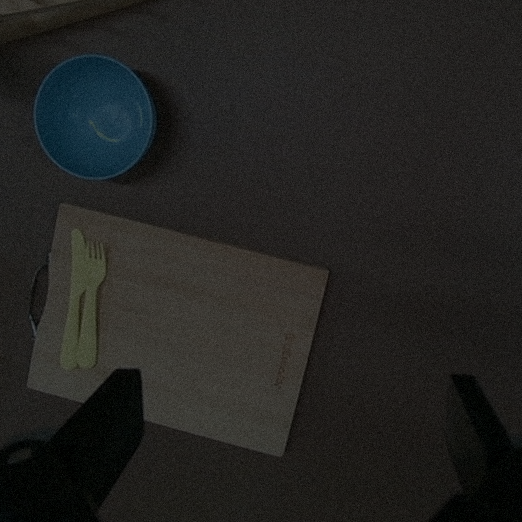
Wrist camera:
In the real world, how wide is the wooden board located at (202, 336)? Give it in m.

around 0.327 meters

